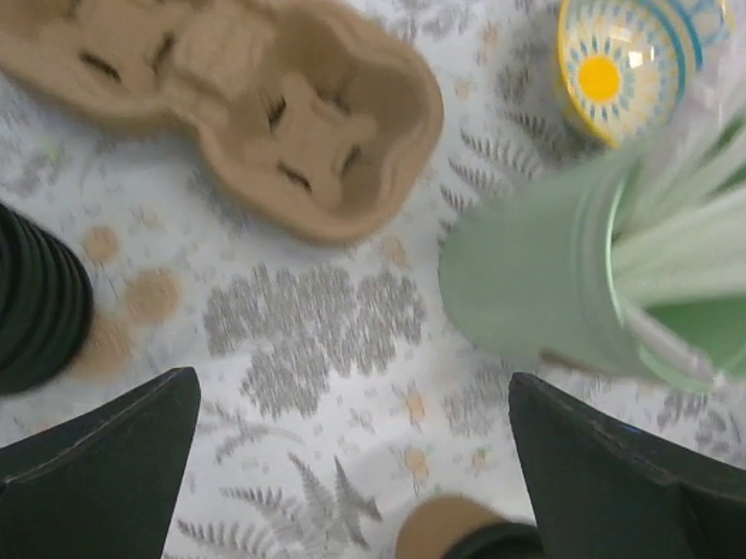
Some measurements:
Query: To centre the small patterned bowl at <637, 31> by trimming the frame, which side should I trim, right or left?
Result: left
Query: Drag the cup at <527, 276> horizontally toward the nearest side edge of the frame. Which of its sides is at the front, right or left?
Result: right
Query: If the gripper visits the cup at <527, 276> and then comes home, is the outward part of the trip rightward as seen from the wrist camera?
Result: yes
